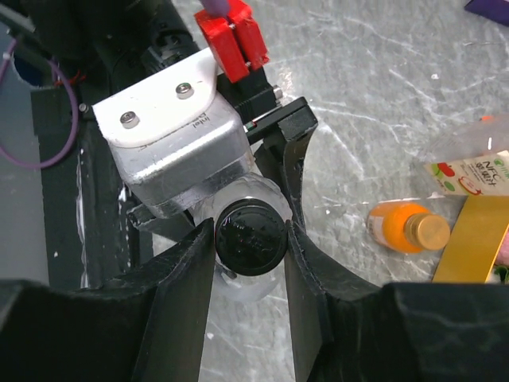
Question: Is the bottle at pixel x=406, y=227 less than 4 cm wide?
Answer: nope

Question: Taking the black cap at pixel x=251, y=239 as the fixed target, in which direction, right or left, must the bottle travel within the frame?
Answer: left

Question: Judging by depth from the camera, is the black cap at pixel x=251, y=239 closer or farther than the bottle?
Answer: closer

